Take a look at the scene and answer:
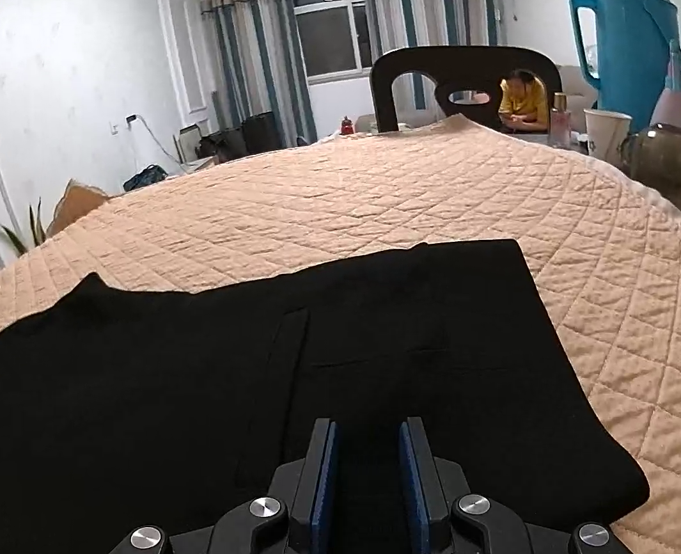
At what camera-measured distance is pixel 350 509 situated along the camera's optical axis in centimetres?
10.2

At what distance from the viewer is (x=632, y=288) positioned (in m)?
0.193

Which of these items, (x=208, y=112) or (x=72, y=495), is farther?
(x=208, y=112)

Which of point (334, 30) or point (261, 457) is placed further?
point (334, 30)

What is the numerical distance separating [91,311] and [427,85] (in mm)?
4298

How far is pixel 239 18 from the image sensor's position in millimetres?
3596

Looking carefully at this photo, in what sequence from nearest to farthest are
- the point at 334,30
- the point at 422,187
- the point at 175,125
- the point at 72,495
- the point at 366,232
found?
the point at 72,495
the point at 366,232
the point at 422,187
the point at 175,125
the point at 334,30

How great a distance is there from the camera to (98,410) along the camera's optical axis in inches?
6.46

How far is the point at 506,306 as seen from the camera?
166 millimetres

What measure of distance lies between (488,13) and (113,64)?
3631 millimetres

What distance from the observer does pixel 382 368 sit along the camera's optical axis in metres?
0.148

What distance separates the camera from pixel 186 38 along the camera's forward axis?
10.911 feet

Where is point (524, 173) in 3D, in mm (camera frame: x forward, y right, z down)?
(396, 201, -120)

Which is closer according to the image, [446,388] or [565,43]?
[446,388]

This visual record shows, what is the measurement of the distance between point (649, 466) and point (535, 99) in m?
2.347

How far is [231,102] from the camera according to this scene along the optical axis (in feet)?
13.428

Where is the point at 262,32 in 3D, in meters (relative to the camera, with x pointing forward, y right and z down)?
(3.689, -0.879, -2.703)

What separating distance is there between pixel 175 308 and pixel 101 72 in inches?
111.83

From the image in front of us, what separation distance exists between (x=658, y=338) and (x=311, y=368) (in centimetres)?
17.4

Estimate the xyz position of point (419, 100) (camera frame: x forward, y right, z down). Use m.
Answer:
(3.937, 0.812, -1.933)

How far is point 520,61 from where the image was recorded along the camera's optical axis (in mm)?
677

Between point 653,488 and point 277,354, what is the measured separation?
16.3 centimetres

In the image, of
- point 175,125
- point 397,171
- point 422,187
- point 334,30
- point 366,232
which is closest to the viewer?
point 366,232
